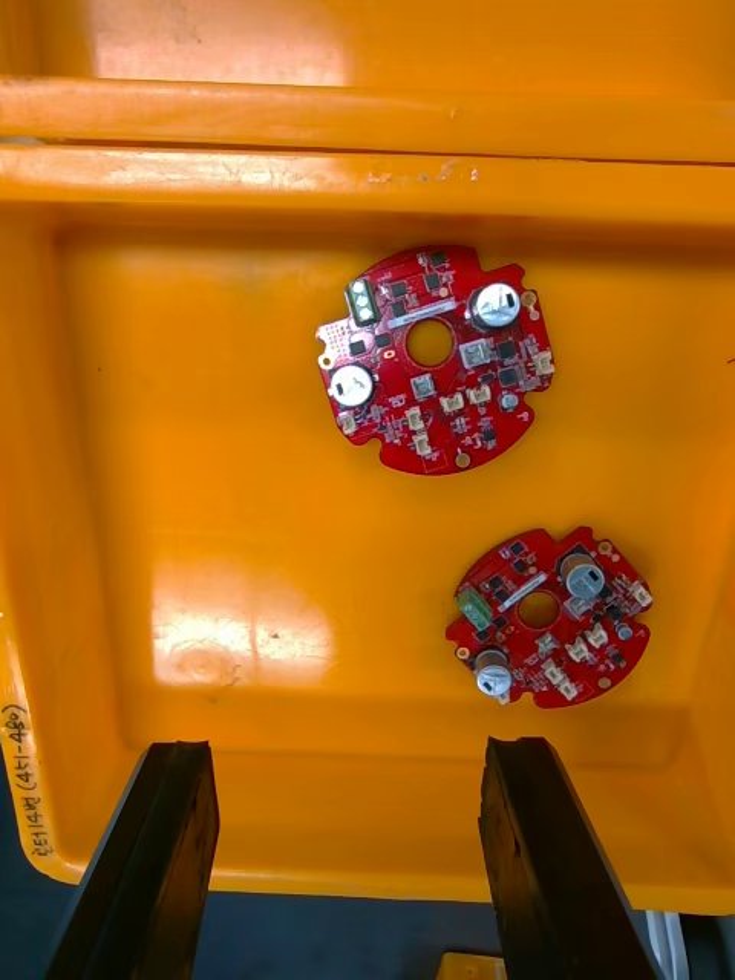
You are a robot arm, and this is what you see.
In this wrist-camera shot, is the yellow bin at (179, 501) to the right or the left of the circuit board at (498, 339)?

left

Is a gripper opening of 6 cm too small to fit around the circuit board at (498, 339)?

Yes.

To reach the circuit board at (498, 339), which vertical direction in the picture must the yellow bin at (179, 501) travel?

up

